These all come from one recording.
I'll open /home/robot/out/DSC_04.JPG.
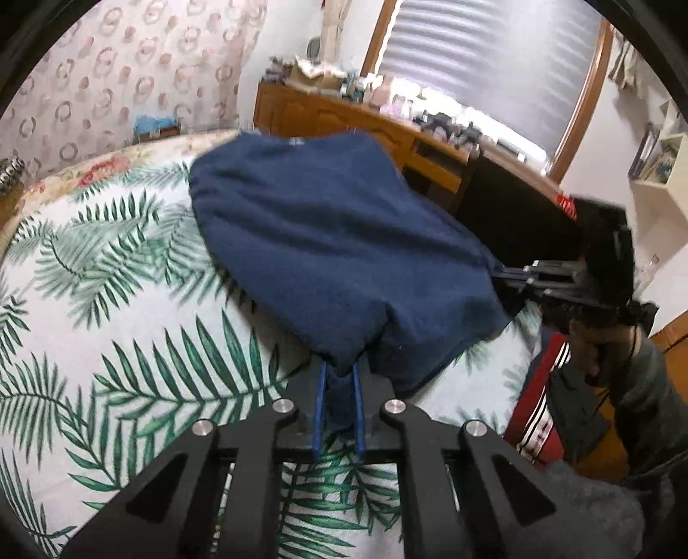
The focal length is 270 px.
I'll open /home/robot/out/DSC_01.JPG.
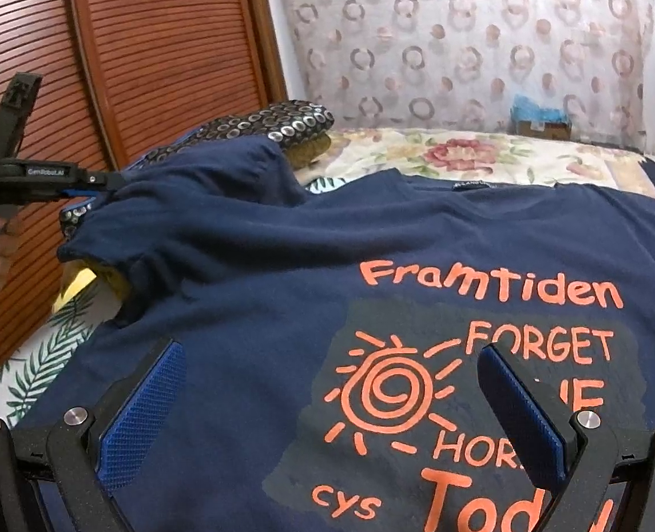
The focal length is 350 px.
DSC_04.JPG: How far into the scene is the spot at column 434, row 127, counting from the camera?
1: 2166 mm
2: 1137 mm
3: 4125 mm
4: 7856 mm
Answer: 2
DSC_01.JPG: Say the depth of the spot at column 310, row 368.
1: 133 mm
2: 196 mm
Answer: 2
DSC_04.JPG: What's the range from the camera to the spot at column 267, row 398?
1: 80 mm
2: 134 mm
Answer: 2
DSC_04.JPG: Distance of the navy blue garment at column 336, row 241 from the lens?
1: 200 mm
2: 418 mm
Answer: 1
